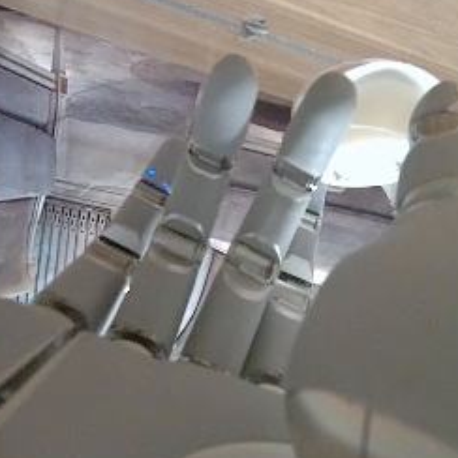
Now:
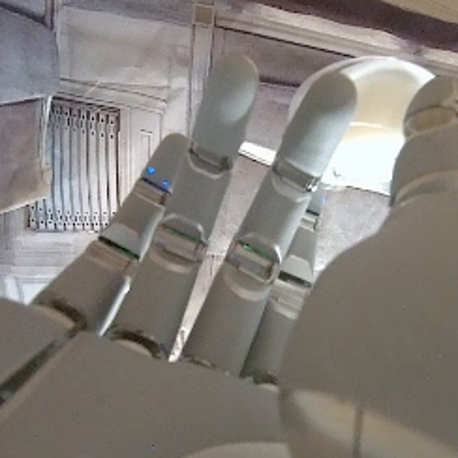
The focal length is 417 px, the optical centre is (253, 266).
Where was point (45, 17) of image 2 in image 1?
[47, 126]
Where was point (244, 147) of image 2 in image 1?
hidden
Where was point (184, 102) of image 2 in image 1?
hidden
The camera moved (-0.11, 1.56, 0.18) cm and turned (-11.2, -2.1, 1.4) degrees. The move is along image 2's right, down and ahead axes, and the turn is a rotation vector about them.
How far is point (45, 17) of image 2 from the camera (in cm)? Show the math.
Same point in image 1: (47, 126)
Lens distortion: small, but non-square pixels can throw off triangulation
Estimated depth: about 53.7 cm
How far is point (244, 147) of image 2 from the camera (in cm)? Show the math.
Same point in image 1: hidden, so can't triangulate
Estimated depth: about 62.0 cm
